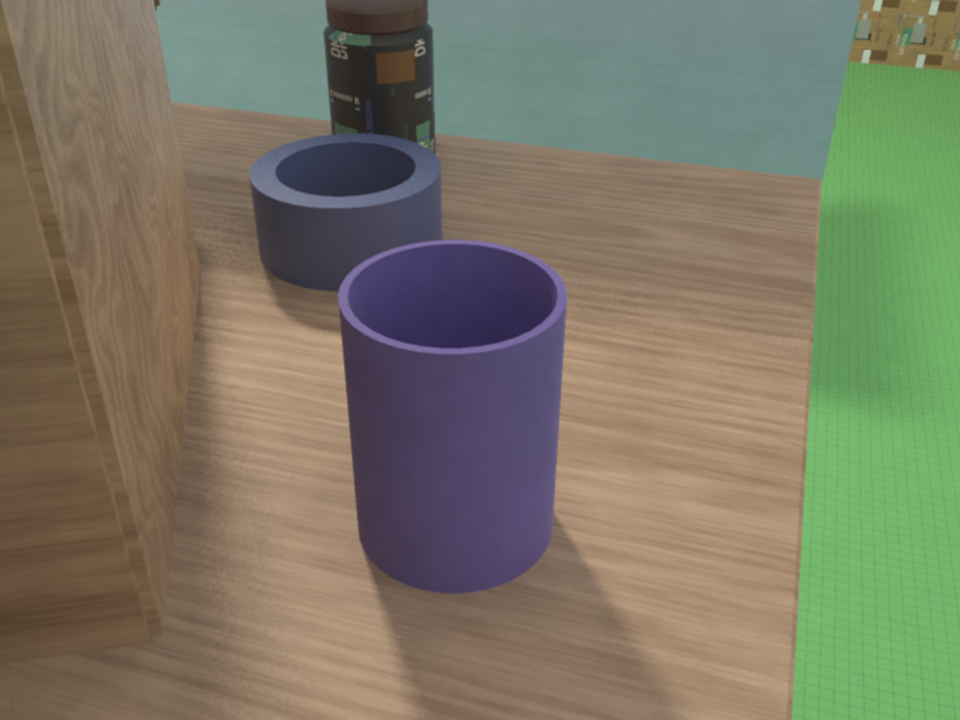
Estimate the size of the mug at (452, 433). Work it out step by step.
Physical size ≈ 12.3 cm
Edge pixels: (452, 240), (452, 592)
Apparent size = 592 − 240 = 352 px
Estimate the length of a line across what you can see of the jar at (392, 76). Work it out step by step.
Physical size ≈ 6.6 cm
Edge pixels: (327, 78), (433, 75)
Apparent size = √((433 − 327)² + (78 − 75)²) = 106 px
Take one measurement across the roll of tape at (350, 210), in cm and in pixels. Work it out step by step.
Physical size ≈ 9.9 cm
Edge pixels: (256, 223), (441, 198)
Apparent size = √((441 − 256)² + (223 − 198)²) = 187 px
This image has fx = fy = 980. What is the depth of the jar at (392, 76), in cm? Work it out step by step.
Depth = focal length × physical size ÷ apparent size = 980 × 6.6 ÷ 106 = 61.0 cm
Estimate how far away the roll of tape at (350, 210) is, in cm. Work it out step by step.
Depth = focal length × physical size ÷ apparent size = 980 × 9.9 ÷ 187 = 51.9 cm
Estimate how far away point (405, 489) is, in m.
0.320
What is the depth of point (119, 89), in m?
0.347
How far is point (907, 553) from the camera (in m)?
1.422
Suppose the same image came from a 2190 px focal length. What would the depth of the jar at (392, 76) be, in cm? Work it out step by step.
Depth = focal length × physical size ÷ apparent size = 2190 × 6.6 ÷ 106 = 136.4 cm
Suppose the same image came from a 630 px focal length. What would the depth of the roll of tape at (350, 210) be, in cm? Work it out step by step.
Depth = focal length × physical size ÷ apparent size = 630 × 9.9 ÷ 187 = 33.4 cm
